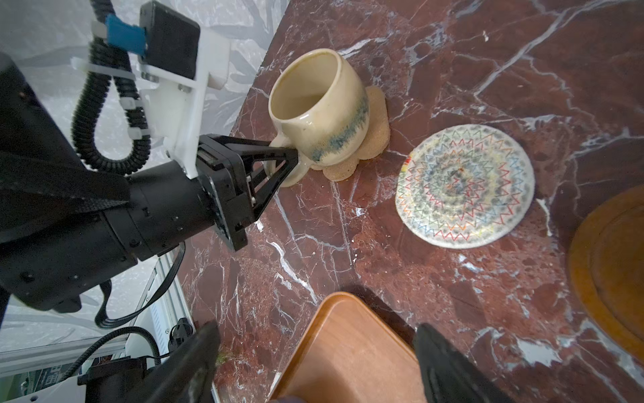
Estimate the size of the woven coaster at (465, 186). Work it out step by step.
Real size ≈ 10.6 cm
Edge pixels: (457, 249), (474, 124)
Size in pixels = √((474 − 457)² + (249 − 124)²) = 126 px
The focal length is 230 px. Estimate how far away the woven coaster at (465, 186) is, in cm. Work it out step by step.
Depth = focal length × real size / size in pixels = 230 × 10.6 / 126 = 19.3 cm
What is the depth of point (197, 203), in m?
0.165
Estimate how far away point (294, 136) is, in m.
0.219
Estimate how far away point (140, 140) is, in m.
0.146
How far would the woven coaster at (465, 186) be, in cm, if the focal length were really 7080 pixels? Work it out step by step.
Depth = focal length × real size / size in pixels = 7080 × 10.6 / 126 = 595.6 cm
